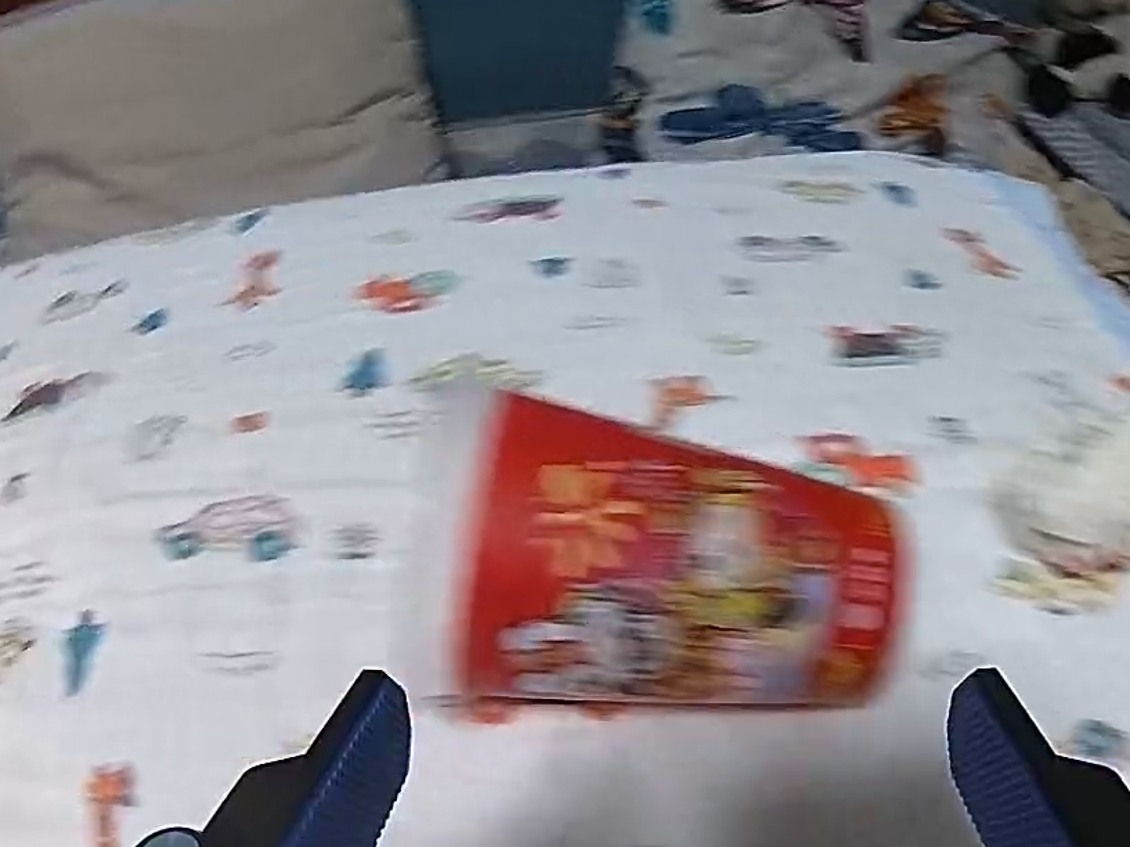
Which way in the image would the crumpled white tissue need to slide to cover the red printed paper cup, right or left?
Answer:
left
From the camera's view, is the claim 'the red printed paper cup is not right of the crumpled white tissue' mistaken?
Answer:
no
